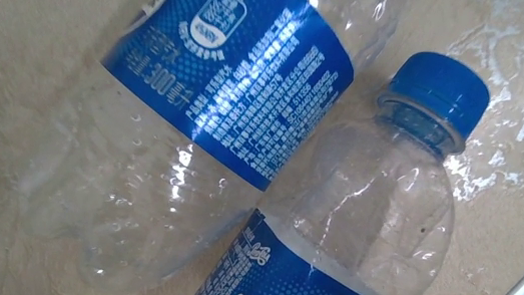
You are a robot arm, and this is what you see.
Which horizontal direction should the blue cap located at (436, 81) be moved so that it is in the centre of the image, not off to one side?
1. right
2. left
2.
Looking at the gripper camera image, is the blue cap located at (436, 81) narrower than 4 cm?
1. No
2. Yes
2.
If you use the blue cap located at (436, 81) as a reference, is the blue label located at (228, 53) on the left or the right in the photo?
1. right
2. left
2.
